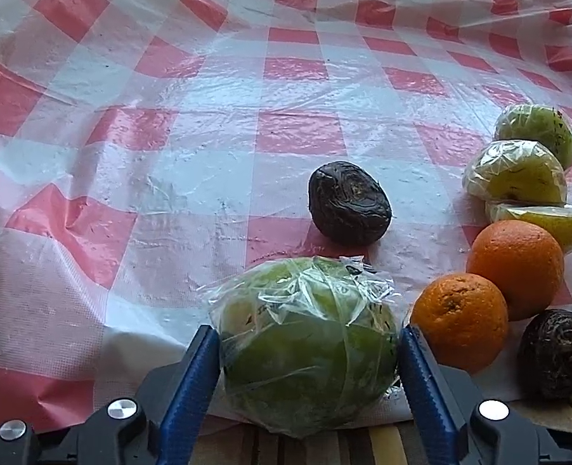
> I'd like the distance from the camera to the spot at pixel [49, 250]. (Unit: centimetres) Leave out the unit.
13.1
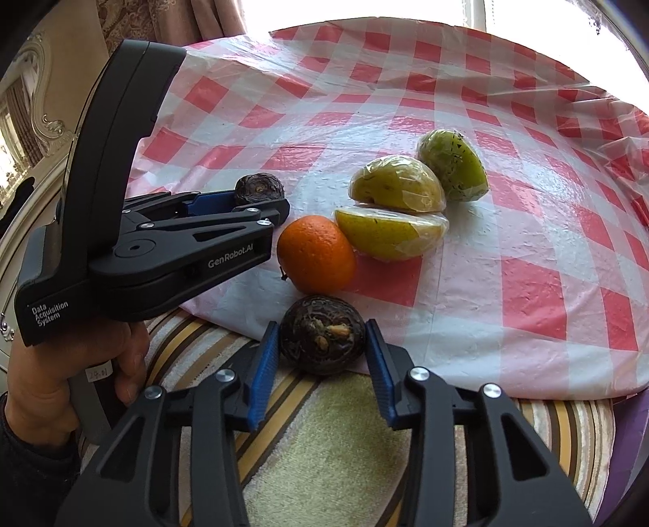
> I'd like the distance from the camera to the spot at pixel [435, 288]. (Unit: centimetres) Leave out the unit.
13.8
